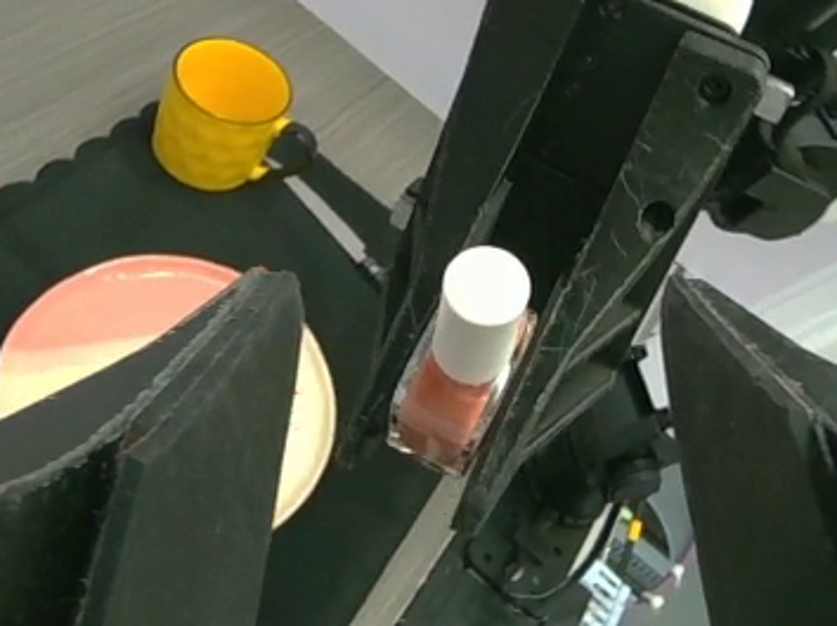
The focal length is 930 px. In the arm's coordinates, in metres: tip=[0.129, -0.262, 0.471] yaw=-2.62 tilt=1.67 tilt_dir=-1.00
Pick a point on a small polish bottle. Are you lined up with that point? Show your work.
Small polish bottle: at (481, 324)
Going straight down, the gripper lands: below the picture
Offset right in the picture ~ 0.008 m
Offset up in the picture ~ 0.006 m
Picture right, in the arm's axes = (cos(yaw), sin(yaw)) = (cos(-2.62), sin(-2.62)) = (-0.867, -0.498)
Picture up, in the arm's axes = (-sin(yaw), cos(yaw)) = (0.498, -0.867)
Move = offset right * picture right + offset up * picture up = 0.008 * (-0.867, -0.498) + 0.006 * (0.498, -0.867) = (-0.004, -0.009) m
New position = tip + move = (0.129, -0.262) + (-0.004, -0.009) = (0.125, -0.271) m
Length of the move = sqrt((-0.004)**2 + (-0.009)**2) = 0.010 m
Lined up (within 0.02 m)? 0.010 < 0.02, so yes
